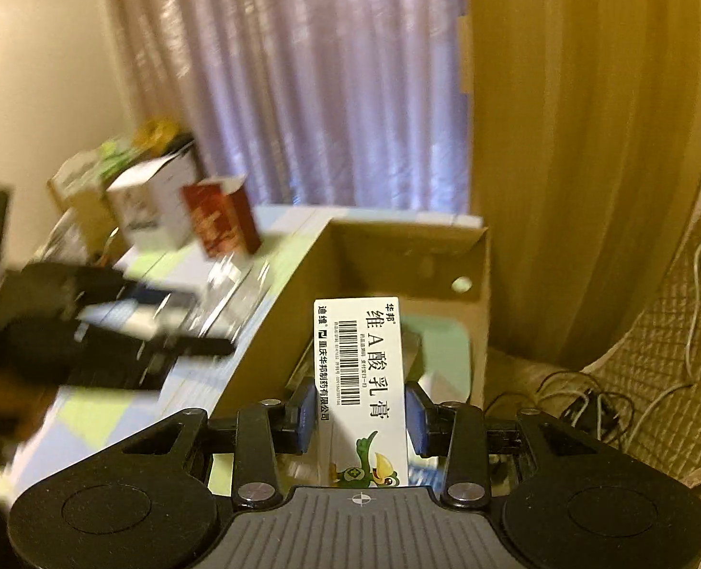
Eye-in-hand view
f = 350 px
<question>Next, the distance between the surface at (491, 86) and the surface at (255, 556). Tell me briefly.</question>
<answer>Around 65.6 cm.</answer>
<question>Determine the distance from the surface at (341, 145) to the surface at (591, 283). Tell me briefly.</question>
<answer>My estimate is 125.7 cm.</answer>
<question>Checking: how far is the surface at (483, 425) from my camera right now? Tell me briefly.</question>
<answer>It's roughly 7.9 cm from the lens.</answer>
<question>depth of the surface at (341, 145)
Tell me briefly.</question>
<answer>Depth: 159.0 cm.</answer>
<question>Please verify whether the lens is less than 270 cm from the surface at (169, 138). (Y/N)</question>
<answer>Y</answer>
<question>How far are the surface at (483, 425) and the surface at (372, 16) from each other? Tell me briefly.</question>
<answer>Best guess: 152.8 cm.</answer>
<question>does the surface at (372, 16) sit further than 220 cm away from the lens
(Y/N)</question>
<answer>N</answer>
